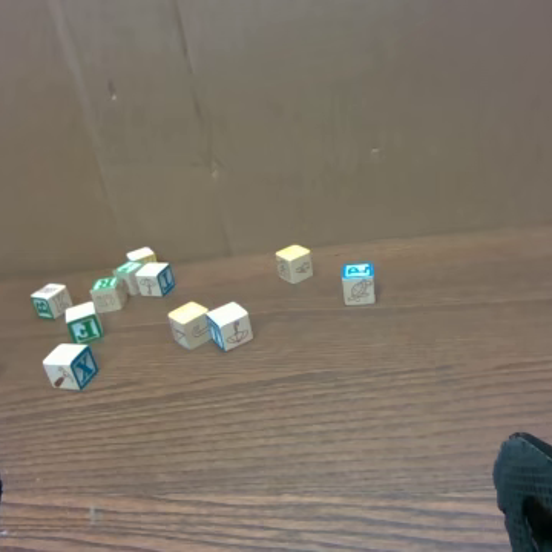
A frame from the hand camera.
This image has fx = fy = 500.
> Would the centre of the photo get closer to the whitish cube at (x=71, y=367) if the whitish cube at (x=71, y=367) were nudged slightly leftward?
No.
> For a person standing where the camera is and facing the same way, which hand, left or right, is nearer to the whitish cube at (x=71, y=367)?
Left.
